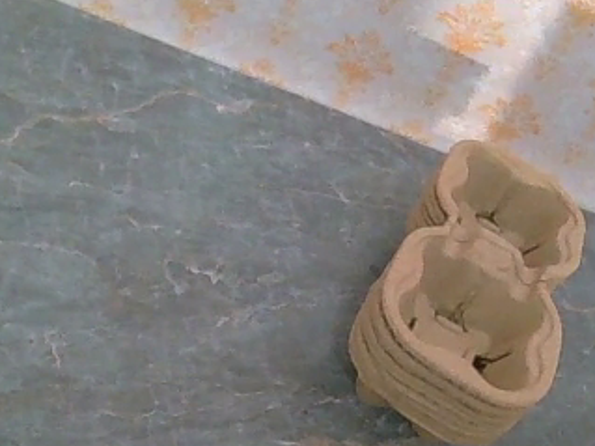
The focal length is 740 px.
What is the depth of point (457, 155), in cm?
49.2
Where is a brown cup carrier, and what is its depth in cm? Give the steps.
Pixel: (469, 299)
Endpoints: (395, 253), (560, 345)
Size in the image = √((560 − 395)² + (345 − 253)²) = 189 px
Actual size ≈ 10.7 cm
Depth = focal length × actual size ÷ size in the image = 740 × 10.7 ÷ 189 = 41.9 cm
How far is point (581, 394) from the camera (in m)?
0.520
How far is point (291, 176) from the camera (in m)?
0.551
